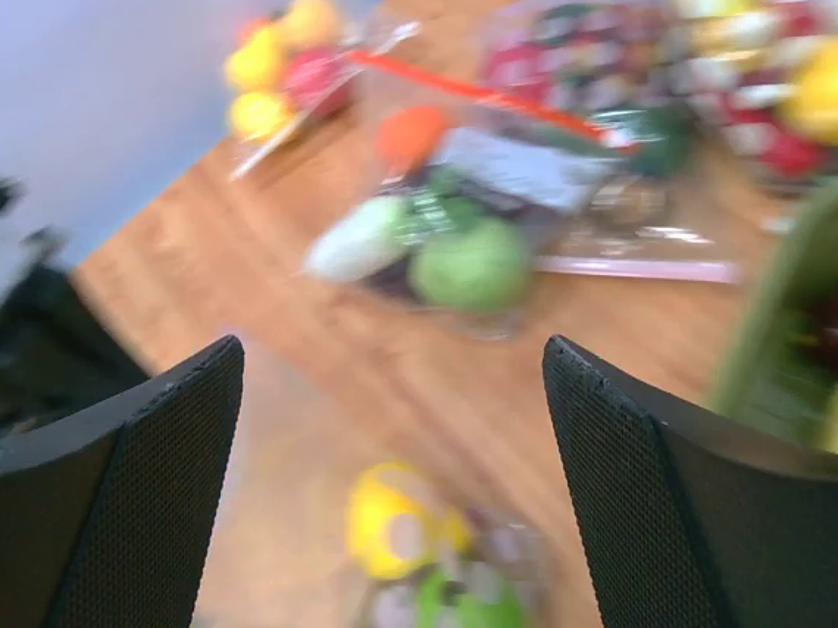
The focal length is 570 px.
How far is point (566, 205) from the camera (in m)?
0.461
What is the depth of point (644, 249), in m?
0.493
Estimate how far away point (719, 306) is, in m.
0.469
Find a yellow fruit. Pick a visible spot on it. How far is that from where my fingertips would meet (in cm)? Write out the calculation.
Where the fingertips would meet: pixel (395, 350), depth ≈ 14.9 cm
Yellow fruit: pixel (832, 105), depth ≈ 39.6 cm
Forward = object depth − fingertip depth = 39.6 − 14.9 = 24.7 cm
Right of the fingertips ≈ 30.6 cm
Down from the fingertips ≈ -13.8 cm
Straight-line distance = √(forward² + right² + down²) = √(24.7² + 30.6² + (-13.8)²) = 41.7 cm
